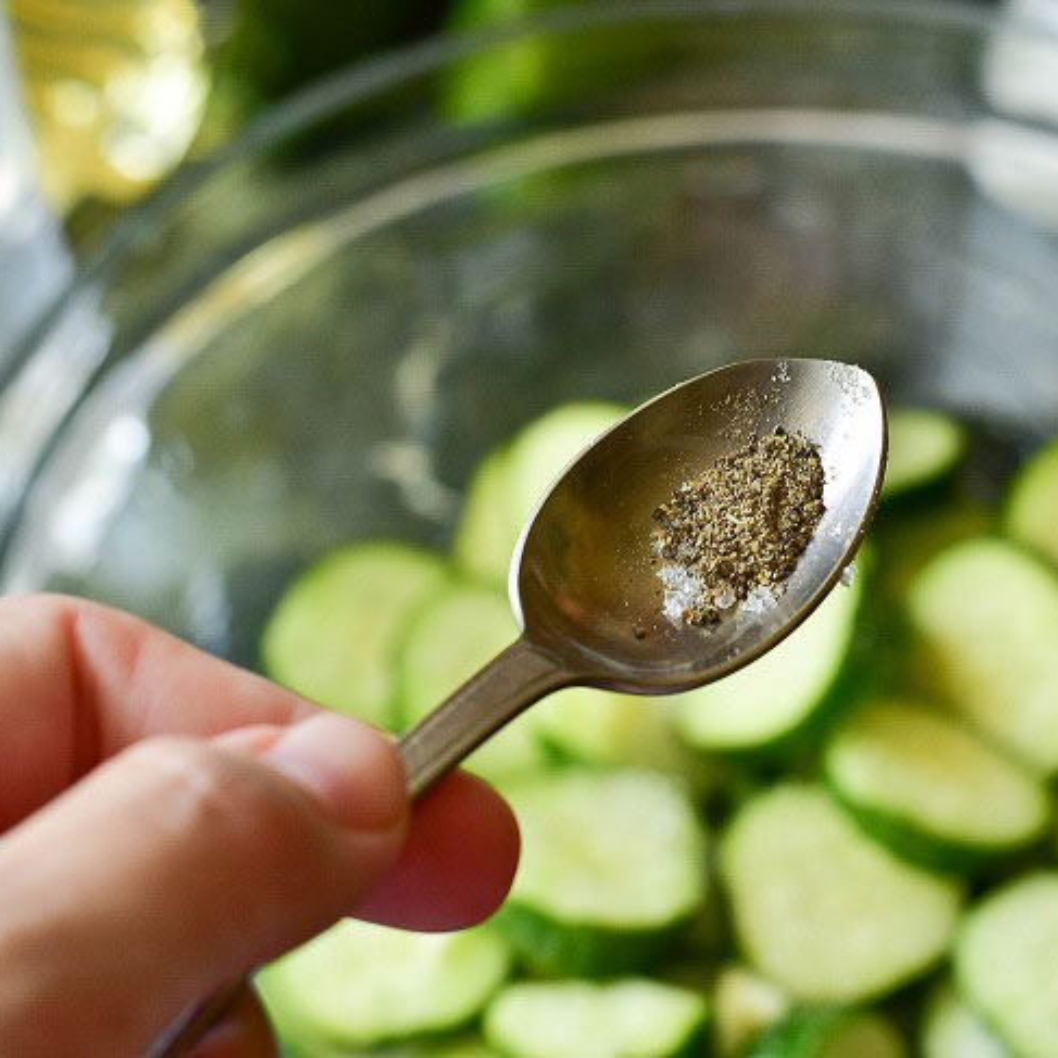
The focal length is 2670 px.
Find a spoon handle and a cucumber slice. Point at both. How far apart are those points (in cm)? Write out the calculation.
Spoon handle: pixel (479, 711), depth ≈ 27.6 cm
Cucumber slice: pixel (828, 900), depth ≈ 37.4 cm
Difference in the image plane ≈ 5.2 cm
Depth difference = 37.4 − 27.6 = 9.8 cm
Total distance = √(difference in the image plane² + depth difference²) = √(5.2² + 9.8²) = 11.1 cm
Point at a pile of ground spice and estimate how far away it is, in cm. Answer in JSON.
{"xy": [739, 526], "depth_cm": 29.6}
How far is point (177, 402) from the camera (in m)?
0.432
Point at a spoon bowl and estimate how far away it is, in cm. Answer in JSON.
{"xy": [641, 470], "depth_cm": 30.5}
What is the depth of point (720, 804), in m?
0.397
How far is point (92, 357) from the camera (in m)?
0.418
